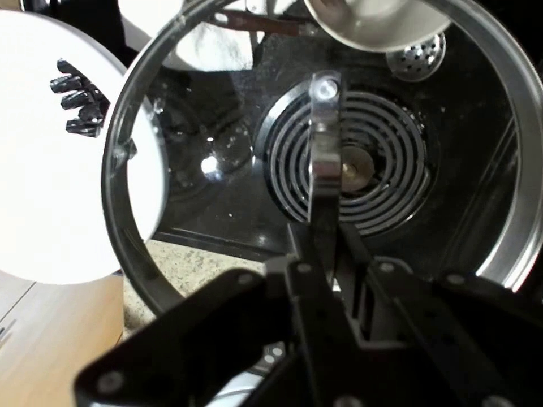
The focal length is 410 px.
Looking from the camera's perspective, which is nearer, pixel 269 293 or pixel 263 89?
pixel 269 293

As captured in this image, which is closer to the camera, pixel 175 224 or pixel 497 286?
pixel 497 286

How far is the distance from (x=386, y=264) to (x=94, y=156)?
461 mm

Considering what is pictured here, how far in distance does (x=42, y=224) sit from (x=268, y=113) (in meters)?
0.298

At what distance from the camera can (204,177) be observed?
532mm

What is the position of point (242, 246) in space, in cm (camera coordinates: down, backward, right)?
(6.1, -58.2, -4.1)

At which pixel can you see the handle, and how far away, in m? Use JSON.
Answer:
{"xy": [326, 135], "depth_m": 0.157}

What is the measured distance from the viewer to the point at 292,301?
4.13 inches

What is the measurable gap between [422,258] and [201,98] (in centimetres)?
35.9

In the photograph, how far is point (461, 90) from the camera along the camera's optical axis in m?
0.464

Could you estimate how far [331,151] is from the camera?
15.6cm

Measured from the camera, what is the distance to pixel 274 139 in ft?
1.648

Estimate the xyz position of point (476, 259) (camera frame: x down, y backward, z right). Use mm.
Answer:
(73, -565, 269)

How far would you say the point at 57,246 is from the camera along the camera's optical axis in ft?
1.537

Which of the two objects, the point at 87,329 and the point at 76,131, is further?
the point at 87,329

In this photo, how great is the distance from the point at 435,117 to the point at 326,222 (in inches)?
14.67

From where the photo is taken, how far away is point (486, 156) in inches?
19.58

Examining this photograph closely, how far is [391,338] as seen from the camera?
110mm
